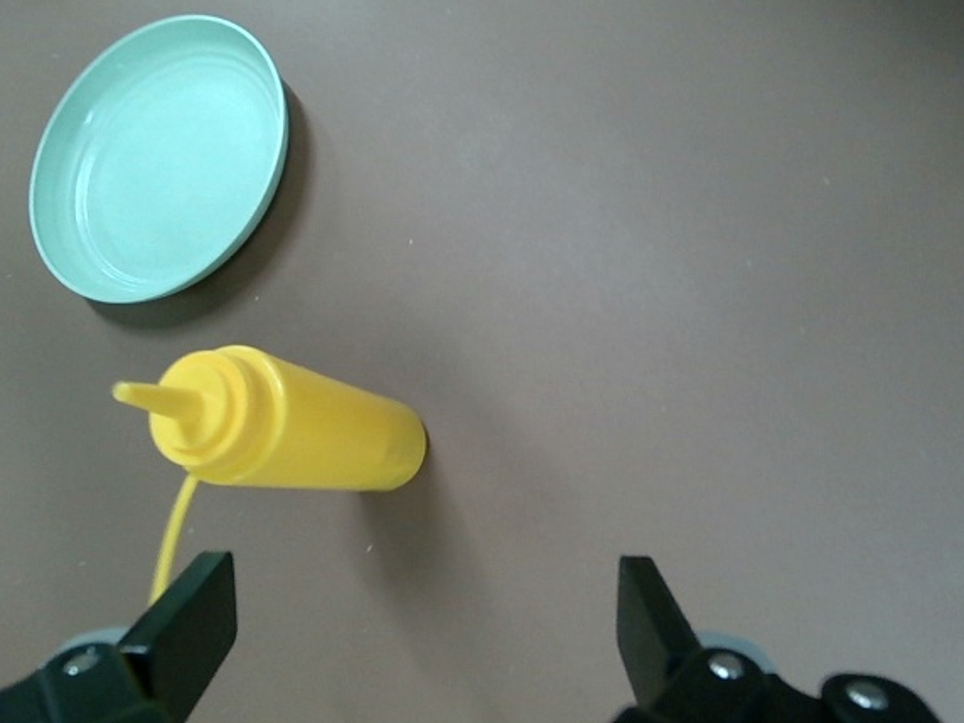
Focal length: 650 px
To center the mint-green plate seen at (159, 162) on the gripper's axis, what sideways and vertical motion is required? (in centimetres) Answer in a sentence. The end effector points straight at the mint-green plate after shifting 19.9 cm to the left and 14.2 cm up.
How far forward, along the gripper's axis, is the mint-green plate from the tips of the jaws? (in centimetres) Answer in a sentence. Along the gripper's pointing direction, the mint-green plate lies ahead of the fingertips by 29.1 cm.
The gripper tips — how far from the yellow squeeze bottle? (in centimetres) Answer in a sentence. The gap between the jaw tips and the yellow squeeze bottle is about 8.1 cm.
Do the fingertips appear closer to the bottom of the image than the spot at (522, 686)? No.
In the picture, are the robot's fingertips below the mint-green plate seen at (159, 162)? Yes.
